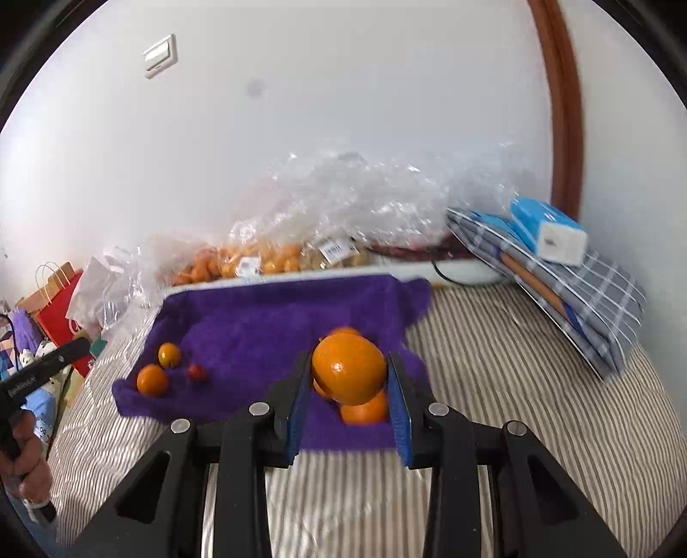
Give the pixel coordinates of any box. 549,231
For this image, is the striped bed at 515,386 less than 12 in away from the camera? yep
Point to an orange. 348,369
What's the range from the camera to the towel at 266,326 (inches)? roughly 13.1 in
